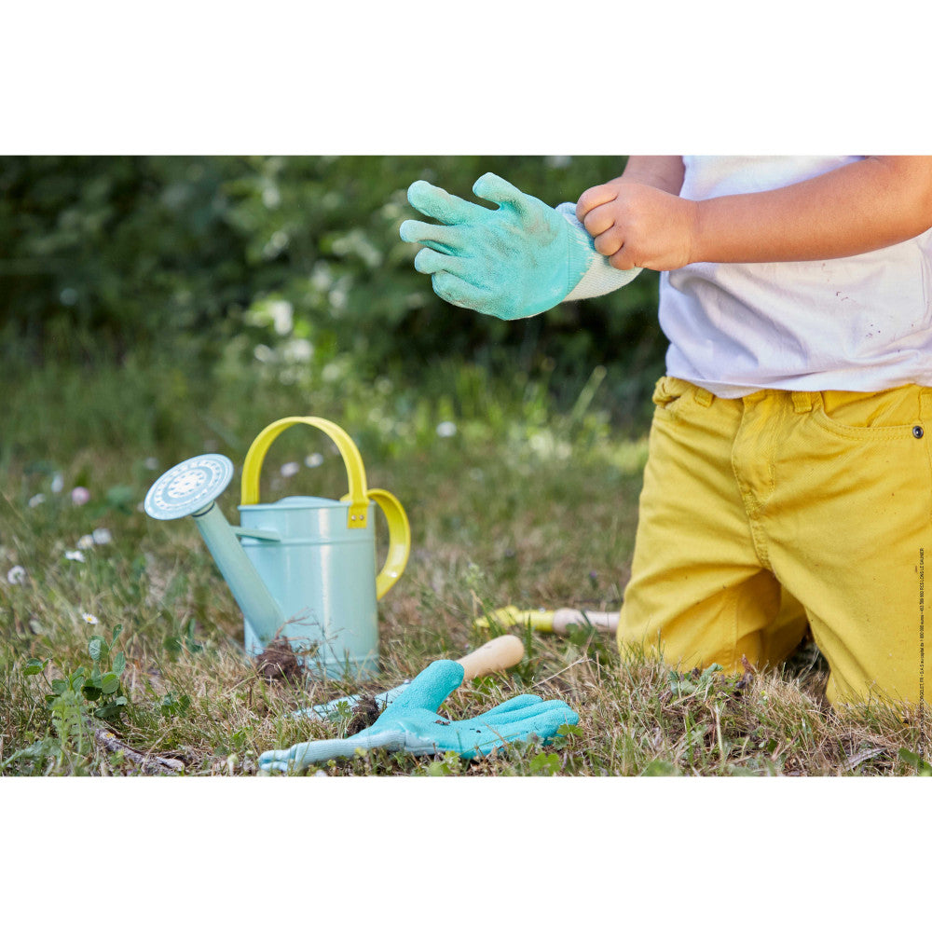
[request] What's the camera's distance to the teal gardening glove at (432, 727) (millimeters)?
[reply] 845 millimeters
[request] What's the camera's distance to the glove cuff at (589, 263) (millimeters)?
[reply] 849 millimeters
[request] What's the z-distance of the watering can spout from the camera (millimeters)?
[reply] 935 millimeters
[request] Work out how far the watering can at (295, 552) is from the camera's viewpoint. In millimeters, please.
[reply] 979 millimeters
